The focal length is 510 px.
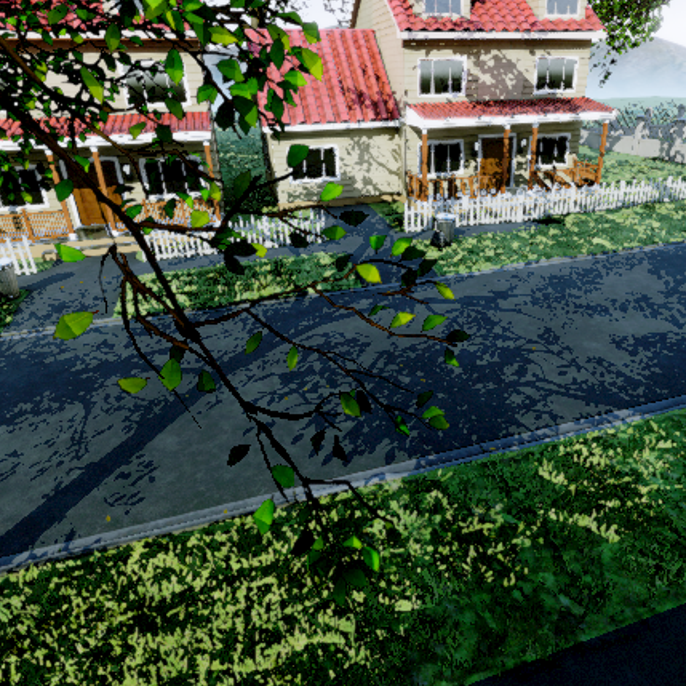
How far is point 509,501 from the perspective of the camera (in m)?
6.58

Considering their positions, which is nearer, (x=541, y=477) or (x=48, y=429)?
(x=541, y=477)

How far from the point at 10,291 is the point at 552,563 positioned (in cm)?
1395

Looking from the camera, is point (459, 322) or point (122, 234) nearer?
point (459, 322)

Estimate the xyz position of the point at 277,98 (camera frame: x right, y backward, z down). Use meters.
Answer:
(-0.29, -2.29, -1.12)

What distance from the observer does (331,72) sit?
64.3 ft

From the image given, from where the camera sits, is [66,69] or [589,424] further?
[589,424]

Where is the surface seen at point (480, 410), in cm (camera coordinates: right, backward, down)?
(231, -839, 109)

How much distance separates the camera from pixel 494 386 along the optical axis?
29.4 feet

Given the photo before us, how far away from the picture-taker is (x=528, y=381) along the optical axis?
9.01 m

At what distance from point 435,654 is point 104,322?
10.6 metres

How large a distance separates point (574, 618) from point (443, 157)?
1815cm

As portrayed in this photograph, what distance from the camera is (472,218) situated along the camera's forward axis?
57.9 feet

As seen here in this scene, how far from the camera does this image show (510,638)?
500 cm

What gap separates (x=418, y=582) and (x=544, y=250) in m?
12.0

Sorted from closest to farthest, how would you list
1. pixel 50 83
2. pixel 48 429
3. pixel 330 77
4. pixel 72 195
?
pixel 48 429, pixel 50 83, pixel 72 195, pixel 330 77

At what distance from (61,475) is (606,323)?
10421mm

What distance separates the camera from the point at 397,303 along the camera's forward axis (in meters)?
12.5

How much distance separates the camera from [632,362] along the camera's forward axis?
9.30 meters

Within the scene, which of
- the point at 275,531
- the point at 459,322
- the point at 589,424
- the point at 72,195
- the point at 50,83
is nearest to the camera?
the point at 275,531

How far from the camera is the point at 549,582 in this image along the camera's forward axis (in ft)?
18.0

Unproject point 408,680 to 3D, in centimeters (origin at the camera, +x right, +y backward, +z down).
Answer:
(62, -480, 302)

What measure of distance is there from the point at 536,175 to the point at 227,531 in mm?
17846
